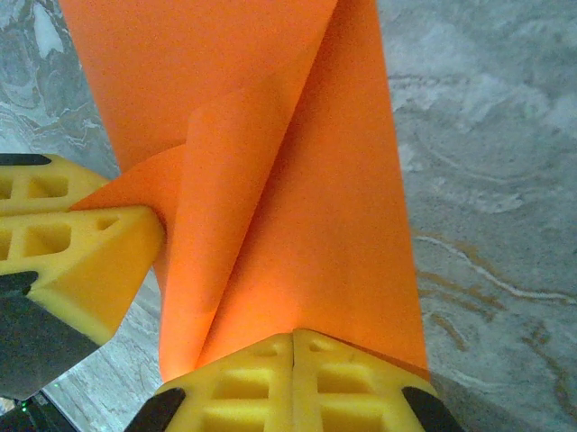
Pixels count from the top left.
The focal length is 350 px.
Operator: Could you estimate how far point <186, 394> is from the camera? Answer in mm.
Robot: 63 mm.
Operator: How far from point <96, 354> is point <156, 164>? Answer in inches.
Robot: Roughly 6.6 in.
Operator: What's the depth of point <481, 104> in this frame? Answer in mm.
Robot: 53 mm, roughly.
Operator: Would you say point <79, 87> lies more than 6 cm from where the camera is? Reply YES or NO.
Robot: YES
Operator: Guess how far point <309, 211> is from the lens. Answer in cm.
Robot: Roughly 7.7 cm.
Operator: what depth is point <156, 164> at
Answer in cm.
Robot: It's roughly 10.2 cm from the lens.
